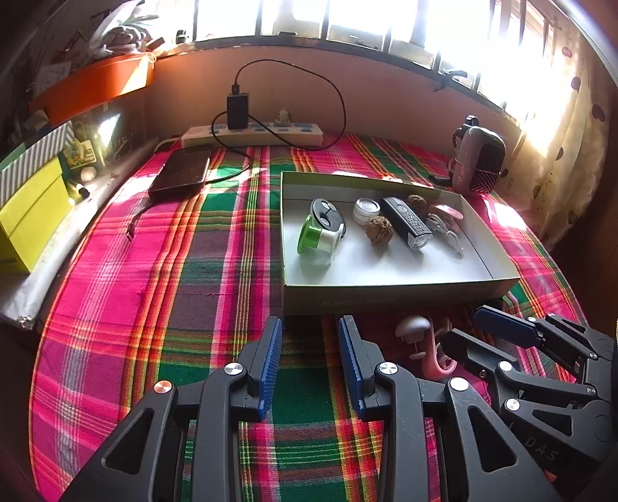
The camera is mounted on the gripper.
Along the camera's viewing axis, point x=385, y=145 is 47.0 cm out.
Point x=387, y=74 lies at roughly 38.3 cm from the camera.
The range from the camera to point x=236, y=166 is 31.6 cm.
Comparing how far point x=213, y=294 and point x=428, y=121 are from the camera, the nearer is point x=213, y=294.
